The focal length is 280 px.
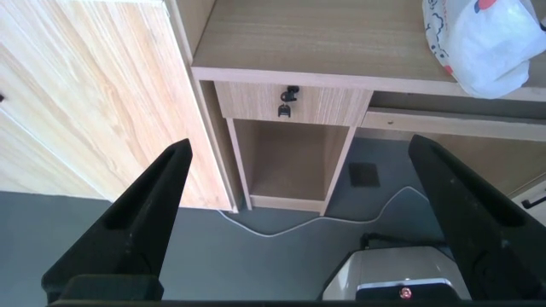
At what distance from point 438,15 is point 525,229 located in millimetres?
493

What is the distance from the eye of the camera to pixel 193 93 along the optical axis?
53.0 cm

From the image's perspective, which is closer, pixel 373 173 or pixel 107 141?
pixel 107 141

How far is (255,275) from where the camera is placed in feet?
3.172

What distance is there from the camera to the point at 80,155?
0.761m

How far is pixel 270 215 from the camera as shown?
3.549ft

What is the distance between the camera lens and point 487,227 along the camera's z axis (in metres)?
0.083

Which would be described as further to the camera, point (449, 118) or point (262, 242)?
point (262, 242)

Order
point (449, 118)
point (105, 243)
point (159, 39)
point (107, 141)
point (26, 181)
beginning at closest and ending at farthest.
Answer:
point (105, 243) → point (159, 39) → point (449, 118) → point (107, 141) → point (26, 181)

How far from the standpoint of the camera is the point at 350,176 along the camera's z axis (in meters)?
1.164

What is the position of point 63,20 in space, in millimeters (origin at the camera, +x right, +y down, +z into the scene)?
(-312, -211, 424)

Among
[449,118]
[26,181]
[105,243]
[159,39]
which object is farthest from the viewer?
[26,181]

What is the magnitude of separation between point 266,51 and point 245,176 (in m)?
0.440

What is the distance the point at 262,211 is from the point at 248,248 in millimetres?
147

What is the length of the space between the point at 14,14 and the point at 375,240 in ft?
3.611

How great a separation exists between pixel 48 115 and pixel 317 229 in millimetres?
870

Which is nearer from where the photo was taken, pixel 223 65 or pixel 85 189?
pixel 223 65

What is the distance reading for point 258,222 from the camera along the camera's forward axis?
107.0cm

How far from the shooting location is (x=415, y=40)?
51.4 centimetres

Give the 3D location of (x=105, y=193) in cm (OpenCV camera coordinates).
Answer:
(-56.0, 11.5, 95.7)

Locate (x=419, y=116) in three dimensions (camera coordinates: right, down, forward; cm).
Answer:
(29.4, -8.5, 55.5)

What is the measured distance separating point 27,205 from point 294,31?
49.73 inches

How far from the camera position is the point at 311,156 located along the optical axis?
1068mm
